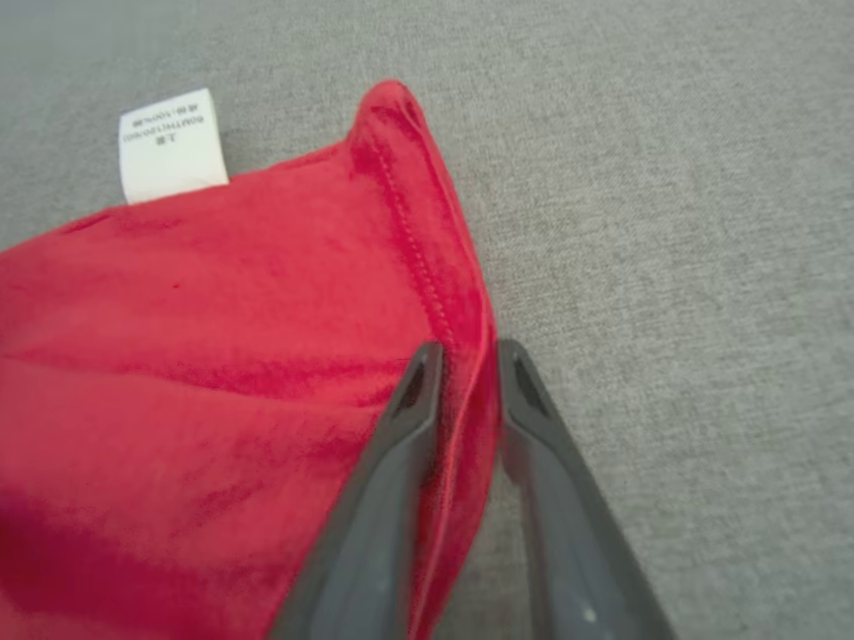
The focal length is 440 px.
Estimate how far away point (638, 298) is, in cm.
9.8
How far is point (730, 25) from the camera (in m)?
0.143
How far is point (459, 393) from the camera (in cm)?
9.2
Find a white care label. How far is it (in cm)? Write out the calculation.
Location: (172, 143)
Opposite edges: (119, 157), (219, 134)
Apparent size = √((219 − 119)² + (157 − 134)²) = 103 px
True size ≈ 2.8 cm
Depth = focal length × true size ÷ apparent size = 440 × 2.8 ÷ 103 = 12.0 cm
